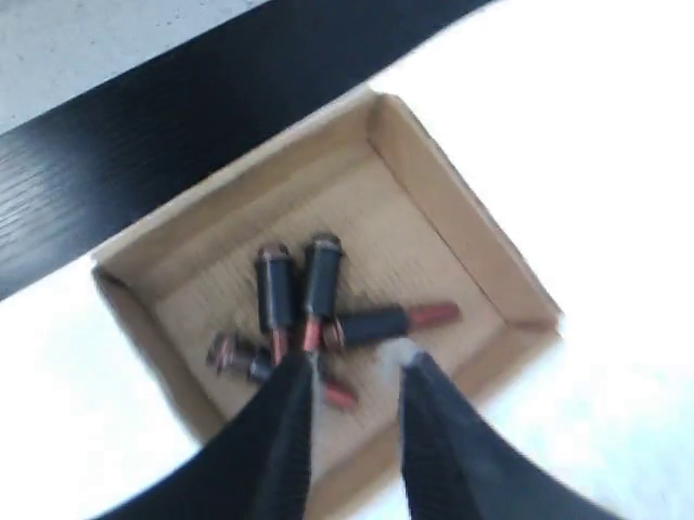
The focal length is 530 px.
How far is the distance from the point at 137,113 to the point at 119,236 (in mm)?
86

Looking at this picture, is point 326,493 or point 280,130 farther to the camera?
point 280,130

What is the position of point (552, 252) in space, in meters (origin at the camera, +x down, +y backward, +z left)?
(0.009, -0.310, -0.118)

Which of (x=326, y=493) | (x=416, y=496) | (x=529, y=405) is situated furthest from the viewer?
(x=529, y=405)

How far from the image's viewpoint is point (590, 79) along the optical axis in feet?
1.104

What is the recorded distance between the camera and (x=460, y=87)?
1.049 ft

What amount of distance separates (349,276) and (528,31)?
0.631 feet

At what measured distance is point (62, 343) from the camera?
257mm

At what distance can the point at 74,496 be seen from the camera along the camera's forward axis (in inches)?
9.74

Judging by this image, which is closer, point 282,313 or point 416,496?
point 416,496

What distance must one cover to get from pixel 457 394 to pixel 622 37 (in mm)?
336

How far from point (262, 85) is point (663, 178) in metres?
0.248

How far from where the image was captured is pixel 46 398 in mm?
252

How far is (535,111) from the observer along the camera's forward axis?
1.068 feet

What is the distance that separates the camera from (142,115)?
285mm

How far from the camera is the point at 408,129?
0.871ft

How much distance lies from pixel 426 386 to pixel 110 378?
0.691ft

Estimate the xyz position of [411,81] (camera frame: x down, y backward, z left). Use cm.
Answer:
(-9.1, -31.5, -3.7)

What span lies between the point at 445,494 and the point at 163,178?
0.793 ft

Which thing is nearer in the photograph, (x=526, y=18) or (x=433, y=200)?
(x=433, y=200)

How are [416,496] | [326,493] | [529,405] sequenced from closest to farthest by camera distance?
[416,496] → [326,493] → [529,405]

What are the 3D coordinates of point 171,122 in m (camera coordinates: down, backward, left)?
(-0.061, -0.287, 0.094)

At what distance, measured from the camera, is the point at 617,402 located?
11.84 inches
